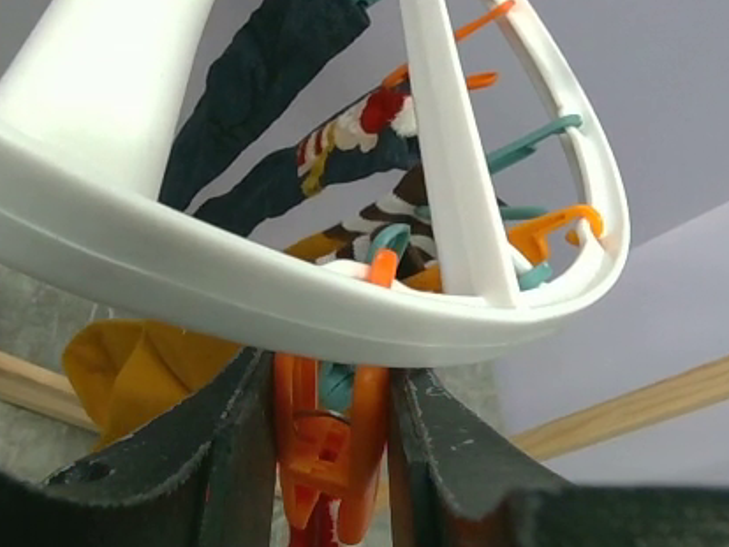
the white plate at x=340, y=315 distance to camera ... not in frame
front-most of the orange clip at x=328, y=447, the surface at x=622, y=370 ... the orange clip at x=328, y=447
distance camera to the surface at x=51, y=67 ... 10 cm
